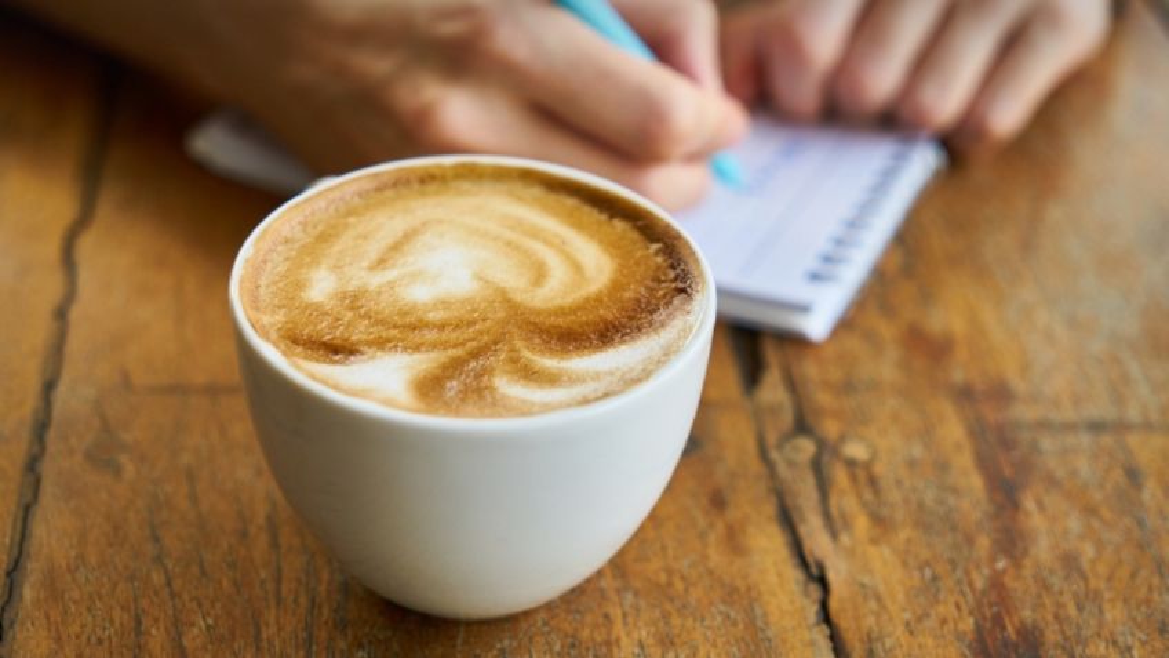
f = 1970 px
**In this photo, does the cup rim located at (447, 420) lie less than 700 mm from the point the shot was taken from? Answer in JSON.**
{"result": true}

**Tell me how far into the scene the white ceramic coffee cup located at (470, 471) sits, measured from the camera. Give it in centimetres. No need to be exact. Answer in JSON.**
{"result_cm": 38}

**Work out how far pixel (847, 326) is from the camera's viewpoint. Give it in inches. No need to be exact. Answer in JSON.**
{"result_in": 22}

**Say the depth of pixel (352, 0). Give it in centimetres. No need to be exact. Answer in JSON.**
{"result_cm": 57}

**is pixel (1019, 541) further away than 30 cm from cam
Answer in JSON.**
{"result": true}

